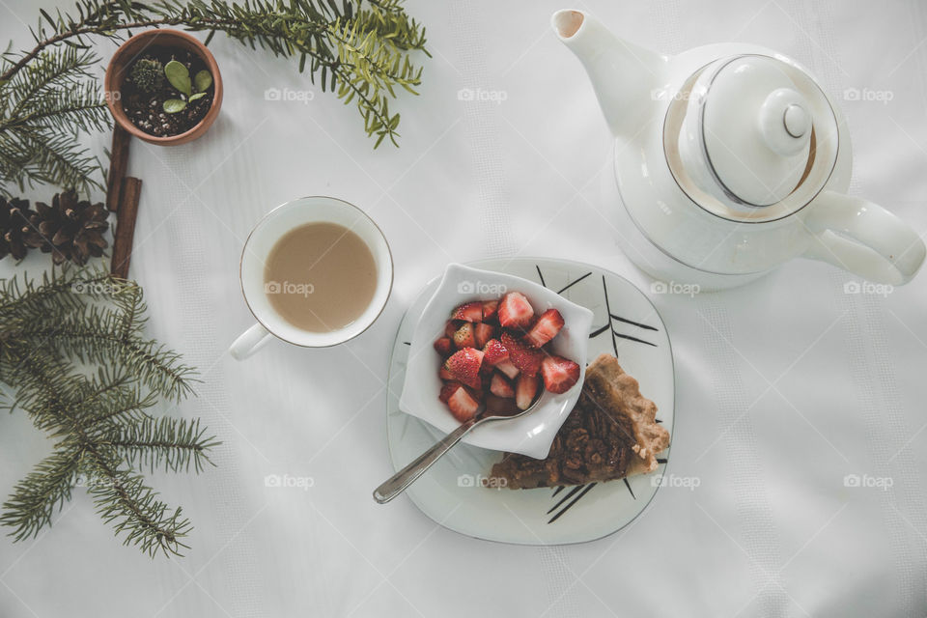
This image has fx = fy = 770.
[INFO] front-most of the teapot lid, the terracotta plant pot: the teapot lid
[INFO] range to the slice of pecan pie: 49 cm
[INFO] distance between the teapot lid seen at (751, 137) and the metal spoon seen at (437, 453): 25 cm
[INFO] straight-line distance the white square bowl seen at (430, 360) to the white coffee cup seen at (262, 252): 12 cm
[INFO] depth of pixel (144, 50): 49 cm
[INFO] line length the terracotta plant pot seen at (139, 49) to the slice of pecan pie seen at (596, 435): 38 cm
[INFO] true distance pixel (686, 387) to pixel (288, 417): 27 cm
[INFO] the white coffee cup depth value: 48 cm
